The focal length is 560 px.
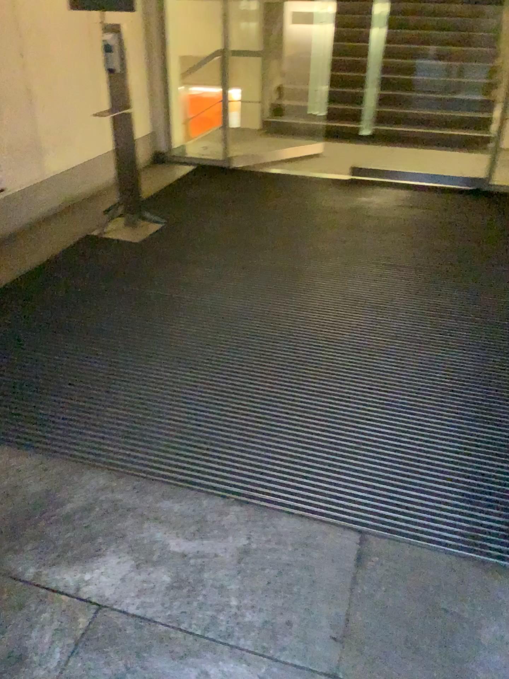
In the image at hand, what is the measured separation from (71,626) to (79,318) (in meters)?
1.77

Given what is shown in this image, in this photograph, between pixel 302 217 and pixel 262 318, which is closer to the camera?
pixel 262 318

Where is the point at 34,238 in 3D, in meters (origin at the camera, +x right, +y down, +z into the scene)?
(-1.54, -0.66, 3.95)

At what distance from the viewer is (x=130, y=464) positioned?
6.79 ft

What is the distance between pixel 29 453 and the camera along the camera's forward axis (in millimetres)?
2107

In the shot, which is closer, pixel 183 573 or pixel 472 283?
pixel 183 573

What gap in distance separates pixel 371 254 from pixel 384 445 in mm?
1946

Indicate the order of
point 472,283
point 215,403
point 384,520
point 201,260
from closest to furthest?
point 384,520 < point 215,403 < point 472,283 < point 201,260

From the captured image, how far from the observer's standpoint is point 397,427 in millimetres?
2297

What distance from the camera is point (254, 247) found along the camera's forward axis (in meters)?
3.94

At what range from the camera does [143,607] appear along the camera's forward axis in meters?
1.58

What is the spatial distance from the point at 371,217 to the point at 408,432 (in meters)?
2.62

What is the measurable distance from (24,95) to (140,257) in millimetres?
1387

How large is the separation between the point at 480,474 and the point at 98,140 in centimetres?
403

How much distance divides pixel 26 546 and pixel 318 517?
0.93 m

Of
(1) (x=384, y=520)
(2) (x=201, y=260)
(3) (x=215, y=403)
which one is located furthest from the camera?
(2) (x=201, y=260)

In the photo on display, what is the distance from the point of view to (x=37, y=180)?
4109 mm

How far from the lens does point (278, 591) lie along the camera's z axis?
1634 millimetres

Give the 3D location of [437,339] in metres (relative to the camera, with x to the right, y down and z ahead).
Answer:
(0.95, 0.04, 2.90)

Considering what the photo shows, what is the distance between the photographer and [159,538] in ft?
5.86

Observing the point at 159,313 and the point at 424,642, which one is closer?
the point at 424,642

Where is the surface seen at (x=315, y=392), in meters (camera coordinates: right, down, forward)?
(0.28, 0.27, 2.50)

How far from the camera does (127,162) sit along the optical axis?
4.11 m
